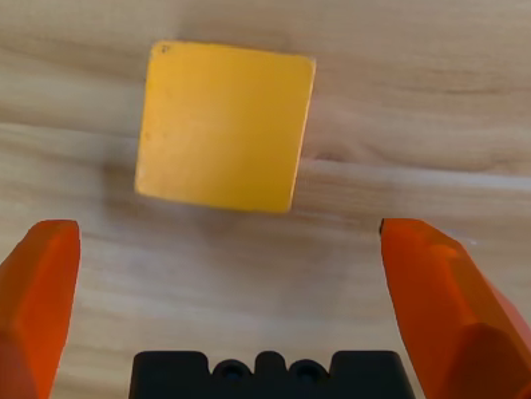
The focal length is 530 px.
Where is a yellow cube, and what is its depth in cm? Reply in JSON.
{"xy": [224, 126], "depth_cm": 12.5}
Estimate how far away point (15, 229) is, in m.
0.18
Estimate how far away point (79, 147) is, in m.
0.17
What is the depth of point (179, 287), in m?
0.18
